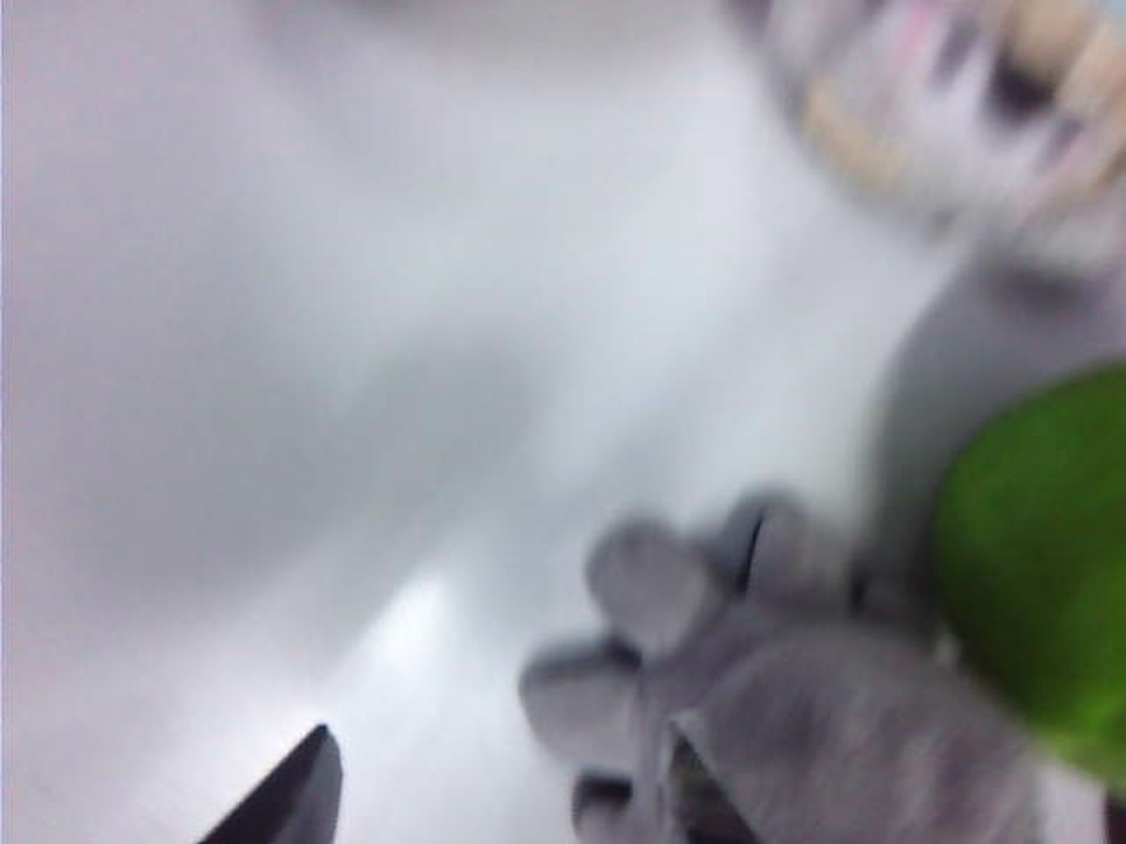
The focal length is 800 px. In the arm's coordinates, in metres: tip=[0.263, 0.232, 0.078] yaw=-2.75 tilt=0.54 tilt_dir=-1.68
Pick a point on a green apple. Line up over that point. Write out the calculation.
Green apple: pixel (1030, 528)
Spot straight below the gripper: (447, 597)
Gap right in the image ≈ 0.092 m
Gap up in the image ≈ 0.018 m
Image right, in the arm's axes = (cos(yaw), sin(yaw)) = (cos(-2.75), sin(-2.75)) = (-0.924, -0.382)
Image up, in the arm's axes = (-sin(yaw), cos(yaw)) = (0.382, -0.924)
Move = gap right × image right + gap up × image up = 0.092 × (-0.924, -0.382) + 0.018 × (0.382, -0.924) = (-0.078, -0.052) m
Goal = tip + move = (0.263, 0.232) + (-0.078, -0.052) = (0.185, 0.180) m
Length of the move = √((-0.078)² + (-0.052)²) = 0.094 m
Already lined up (within 0.02 m)? 0.094 ≥ 0.02, so no
